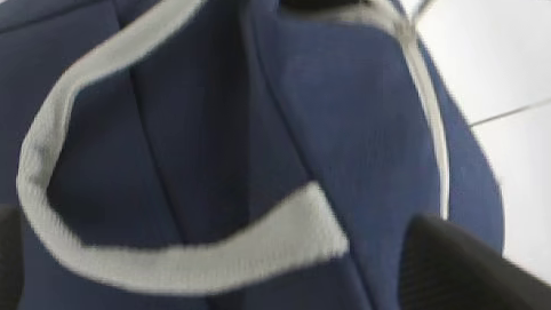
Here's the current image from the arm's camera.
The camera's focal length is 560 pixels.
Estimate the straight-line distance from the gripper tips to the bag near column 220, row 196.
9.1 cm
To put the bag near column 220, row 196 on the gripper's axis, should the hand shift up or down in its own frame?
down
